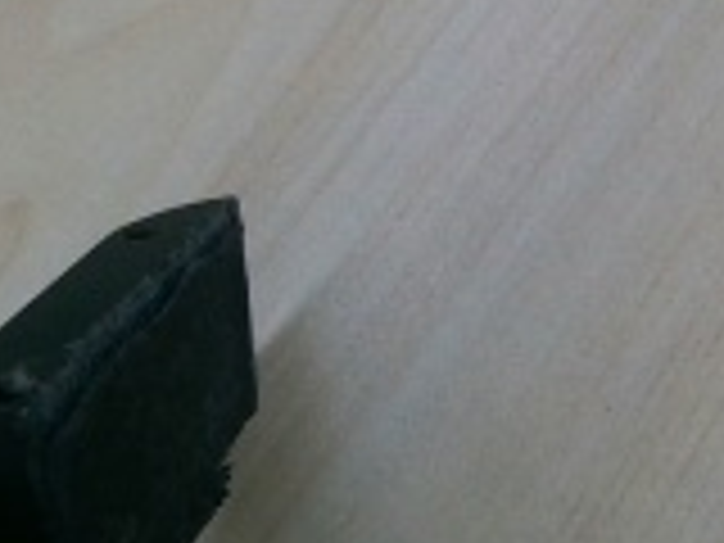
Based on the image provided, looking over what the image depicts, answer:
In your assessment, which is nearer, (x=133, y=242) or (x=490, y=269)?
(x=133, y=242)

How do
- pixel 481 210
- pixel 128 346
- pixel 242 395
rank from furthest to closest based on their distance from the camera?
pixel 481 210 > pixel 242 395 > pixel 128 346

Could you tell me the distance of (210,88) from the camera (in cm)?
12.6

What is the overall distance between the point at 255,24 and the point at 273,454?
0.183ft

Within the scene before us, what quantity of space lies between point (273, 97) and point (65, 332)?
0.199 ft

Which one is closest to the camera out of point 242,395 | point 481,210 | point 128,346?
point 128,346

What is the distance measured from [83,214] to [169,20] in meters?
0.03

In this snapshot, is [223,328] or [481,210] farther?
[481,210]

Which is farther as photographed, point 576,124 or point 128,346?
point 576,124

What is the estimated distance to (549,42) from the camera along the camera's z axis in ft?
0.40

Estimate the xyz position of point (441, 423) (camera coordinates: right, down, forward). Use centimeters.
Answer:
(0.9, 1.6, 10.5)

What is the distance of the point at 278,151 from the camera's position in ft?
0.40

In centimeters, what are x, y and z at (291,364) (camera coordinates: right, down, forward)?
(-0.7, 1.0, 11.0)

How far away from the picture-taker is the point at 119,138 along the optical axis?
12.5 cm

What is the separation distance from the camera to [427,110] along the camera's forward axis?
12.0 cm

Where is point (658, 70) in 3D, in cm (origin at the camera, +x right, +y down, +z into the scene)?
(3.7, -2.5, 11.7)

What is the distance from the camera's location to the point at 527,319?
0.11m

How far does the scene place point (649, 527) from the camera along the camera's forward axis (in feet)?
0.32

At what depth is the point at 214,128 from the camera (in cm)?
12.4

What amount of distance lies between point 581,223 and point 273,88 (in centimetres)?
4.2

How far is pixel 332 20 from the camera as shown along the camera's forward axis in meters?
0.13
